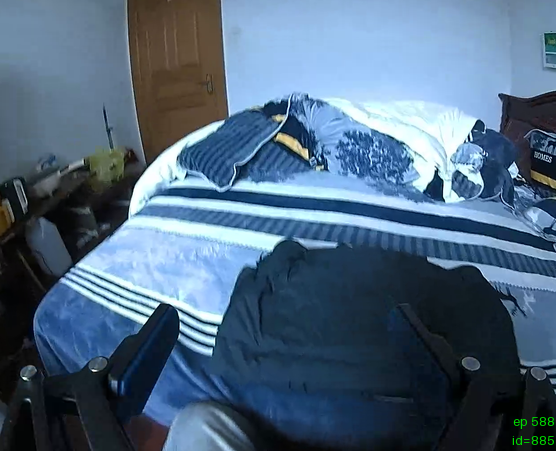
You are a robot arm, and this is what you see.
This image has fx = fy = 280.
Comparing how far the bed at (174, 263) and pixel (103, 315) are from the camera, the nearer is pixel (103, 315).
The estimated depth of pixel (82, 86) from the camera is 160 cm.
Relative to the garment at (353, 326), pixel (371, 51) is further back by 132 cm.
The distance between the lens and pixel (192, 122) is 232 cm.
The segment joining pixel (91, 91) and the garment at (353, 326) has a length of 251 cm.
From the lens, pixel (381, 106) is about 118 cm away.
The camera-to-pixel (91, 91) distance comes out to 171 cm.
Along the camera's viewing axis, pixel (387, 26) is 154 cm out.
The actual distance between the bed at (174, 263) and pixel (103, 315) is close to 23 cm.
